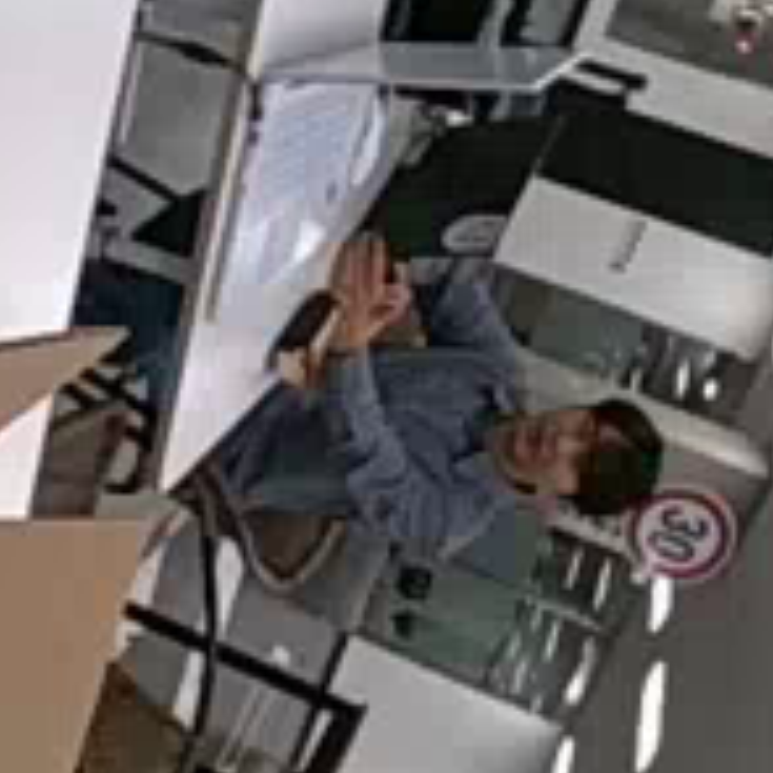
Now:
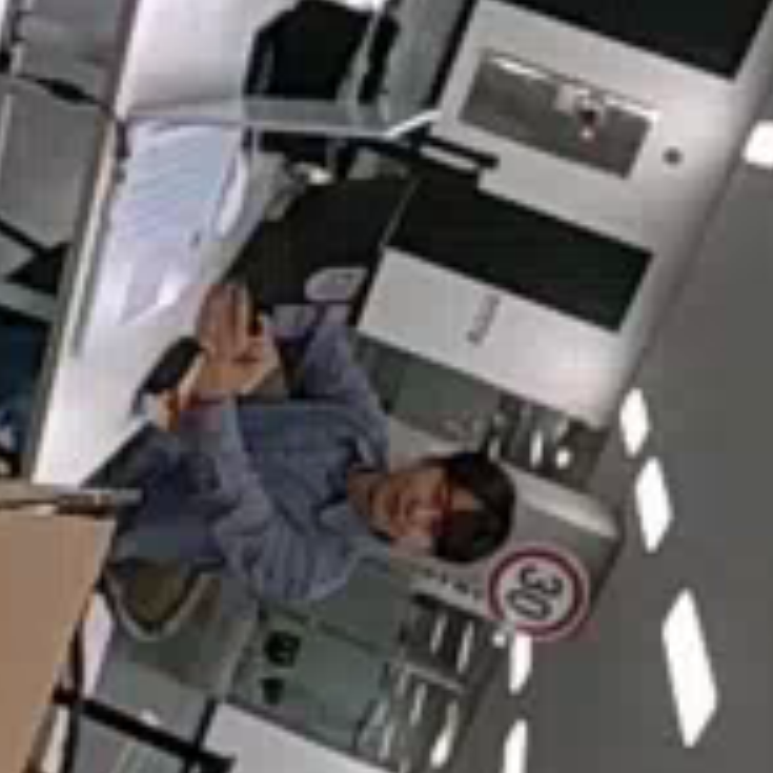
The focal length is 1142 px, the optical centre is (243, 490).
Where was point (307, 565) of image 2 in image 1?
[443, 516]
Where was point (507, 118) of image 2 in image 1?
[656, 32]
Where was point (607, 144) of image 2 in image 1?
[766, 56]
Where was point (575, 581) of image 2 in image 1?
[722, 522]
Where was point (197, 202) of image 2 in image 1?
[332, 156]
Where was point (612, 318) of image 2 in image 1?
[767, 243]
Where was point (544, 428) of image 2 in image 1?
[690, 359]
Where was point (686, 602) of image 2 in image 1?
out of view
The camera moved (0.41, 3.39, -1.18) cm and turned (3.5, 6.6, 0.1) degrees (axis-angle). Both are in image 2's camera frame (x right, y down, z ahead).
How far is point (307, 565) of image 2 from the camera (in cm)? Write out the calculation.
In image 1: (443, 516)
Lens distortion: small
Corrected for the turn = (443, 516) rotated by (-3.5, -6.6, -0.1) degrees = (310, 585)
Shift in y = 585 - 565 = 20 px
Pixels from centre = 585 - 490 = 95 px
Depth = (focal length · move down - pixels from centre · move ahead) / shift = (1142 · 3.39 - 95 · (-1.18)) / 20 = (3871.38 - (-112.1)) / 20 = 3983.48 / 20 = 199.2 cm
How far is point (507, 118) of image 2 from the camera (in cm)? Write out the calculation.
In image 1: (656, 32)
Lens distortion: small
Corrected for the turn = (656, 32) rotated by (-3.5, -6.6, -0.1) degrees = (505, 124)
Shift in y = 124 - 118 = 6 px, too small to triangulate
Estimated depth ≈ 997.4 cm
